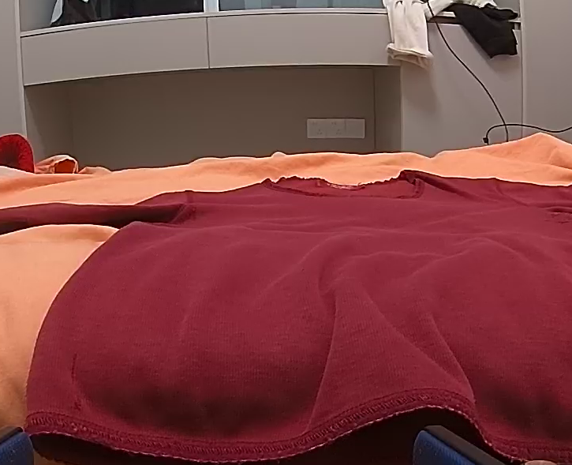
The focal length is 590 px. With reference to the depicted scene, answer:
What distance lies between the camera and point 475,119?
6.793 feet

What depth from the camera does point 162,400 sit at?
25.5 centimetres

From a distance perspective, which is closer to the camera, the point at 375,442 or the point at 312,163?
the point at 375,442

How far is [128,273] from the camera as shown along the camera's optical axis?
0.33 meters

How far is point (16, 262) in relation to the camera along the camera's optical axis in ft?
1.17

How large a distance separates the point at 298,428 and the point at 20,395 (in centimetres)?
13.6

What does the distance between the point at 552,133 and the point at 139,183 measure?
6.003 ft

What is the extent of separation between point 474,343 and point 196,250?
182 millimetres

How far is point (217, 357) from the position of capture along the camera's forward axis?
0.27 metres

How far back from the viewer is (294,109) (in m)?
2.59

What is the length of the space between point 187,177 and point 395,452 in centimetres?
60.3

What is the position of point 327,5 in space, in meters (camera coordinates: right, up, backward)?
(0.224, 1.151, -2.839)

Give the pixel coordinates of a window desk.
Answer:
(217, 50)

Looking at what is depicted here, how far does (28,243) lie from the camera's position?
1.361 ft

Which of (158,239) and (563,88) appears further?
(563,88)

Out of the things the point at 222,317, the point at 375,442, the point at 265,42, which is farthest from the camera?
the point at 265,42

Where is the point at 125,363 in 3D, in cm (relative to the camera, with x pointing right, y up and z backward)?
(-7.4, -6.0, -26.2)

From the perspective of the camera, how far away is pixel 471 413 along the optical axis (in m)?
0.24
